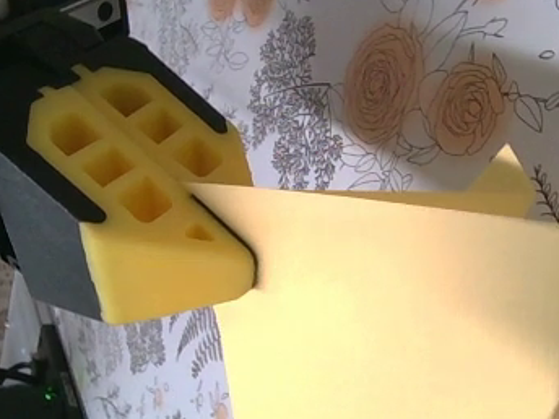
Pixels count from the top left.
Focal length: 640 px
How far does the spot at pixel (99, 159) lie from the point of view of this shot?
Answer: 0.153 m.
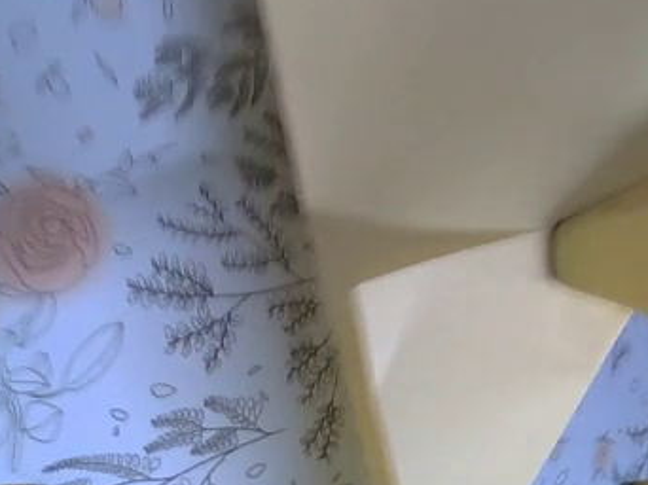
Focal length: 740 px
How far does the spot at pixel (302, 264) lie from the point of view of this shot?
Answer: 0.225 m.
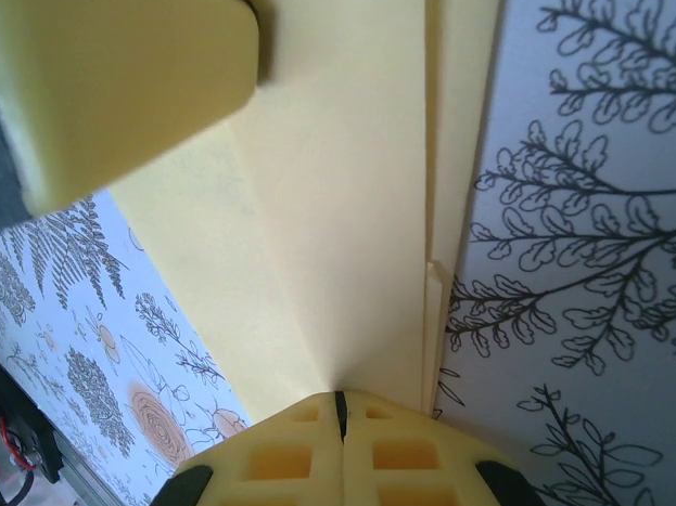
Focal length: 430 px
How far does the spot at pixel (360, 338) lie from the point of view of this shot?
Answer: 0.082 m.
